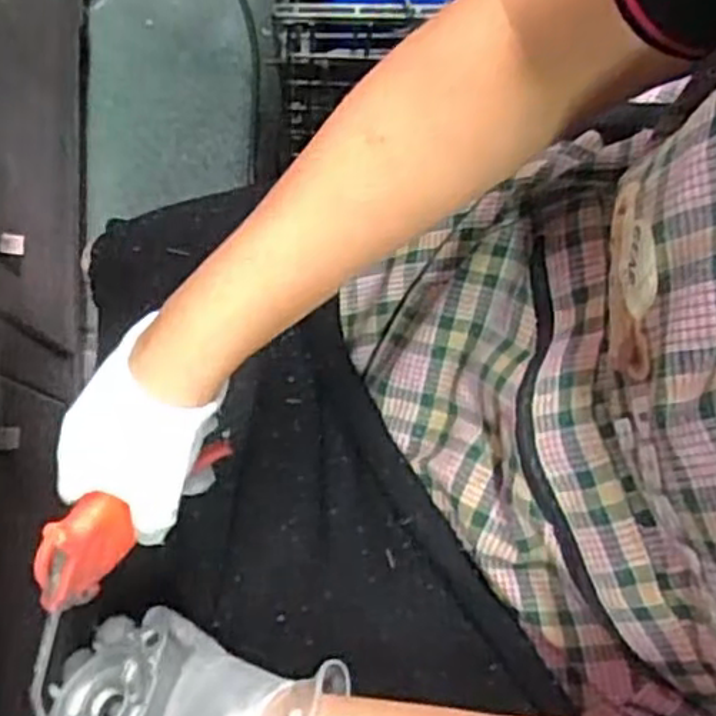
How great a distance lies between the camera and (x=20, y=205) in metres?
0.811

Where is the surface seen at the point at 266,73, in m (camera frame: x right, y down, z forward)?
(-0.137, -0.426, 1.275)

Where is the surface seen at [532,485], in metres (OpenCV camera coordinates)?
(0.086, 0.062, 0.437)

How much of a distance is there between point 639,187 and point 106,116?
3.392 ft

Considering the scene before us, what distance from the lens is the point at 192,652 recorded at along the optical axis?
532 mm

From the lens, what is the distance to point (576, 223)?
0.449m

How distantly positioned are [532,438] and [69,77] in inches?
32.45

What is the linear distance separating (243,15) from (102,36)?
0.209m

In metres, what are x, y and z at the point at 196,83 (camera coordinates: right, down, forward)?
(-0.236, -0.401, 1.239)

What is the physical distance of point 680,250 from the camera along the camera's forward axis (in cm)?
29.9

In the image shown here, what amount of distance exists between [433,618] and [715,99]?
32.0 cm

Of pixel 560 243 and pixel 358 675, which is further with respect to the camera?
pixel 358 675

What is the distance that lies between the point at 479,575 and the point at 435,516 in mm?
39

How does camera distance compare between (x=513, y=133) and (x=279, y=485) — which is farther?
(x=279, y=485)

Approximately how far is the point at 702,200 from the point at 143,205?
3.225ft

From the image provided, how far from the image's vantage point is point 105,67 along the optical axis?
122.3cm

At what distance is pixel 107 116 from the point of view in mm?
1210

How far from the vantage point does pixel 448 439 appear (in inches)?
20.00

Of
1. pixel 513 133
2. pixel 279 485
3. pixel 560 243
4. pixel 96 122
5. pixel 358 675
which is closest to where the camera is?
pixel 513 133

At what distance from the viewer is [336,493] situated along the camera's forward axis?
21.43 inches

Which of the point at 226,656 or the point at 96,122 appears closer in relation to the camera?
the point at 226,656

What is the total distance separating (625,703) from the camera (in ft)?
1.523

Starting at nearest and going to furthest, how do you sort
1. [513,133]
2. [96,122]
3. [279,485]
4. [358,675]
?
1. [513,133]
2. [358,675]
3. [279,485]
4. [96,122]
